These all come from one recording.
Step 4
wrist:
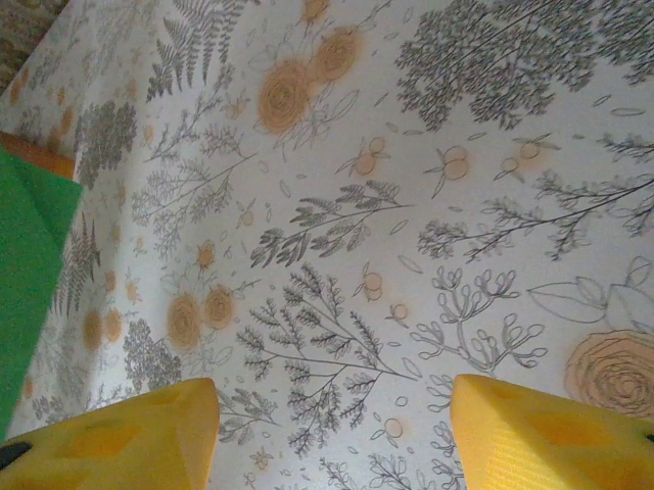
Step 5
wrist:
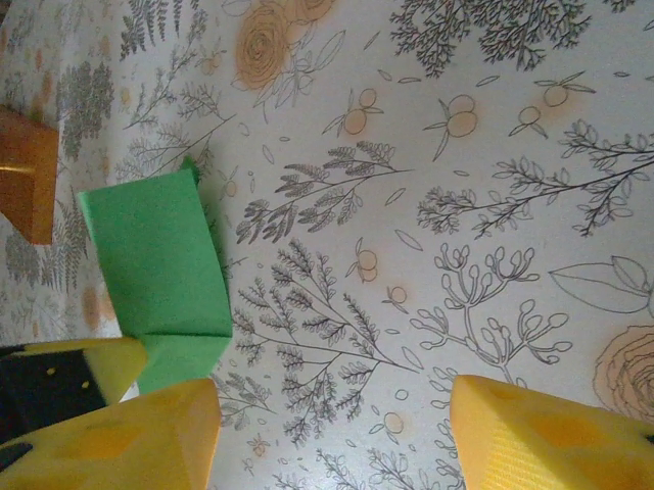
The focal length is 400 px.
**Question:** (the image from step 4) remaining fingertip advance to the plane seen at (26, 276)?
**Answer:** 13.0 centimeters.

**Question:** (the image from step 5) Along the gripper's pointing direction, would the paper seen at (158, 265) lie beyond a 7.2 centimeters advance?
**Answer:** Yep.

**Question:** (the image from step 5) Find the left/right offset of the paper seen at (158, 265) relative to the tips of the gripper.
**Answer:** Left: 10.2 centimeters.

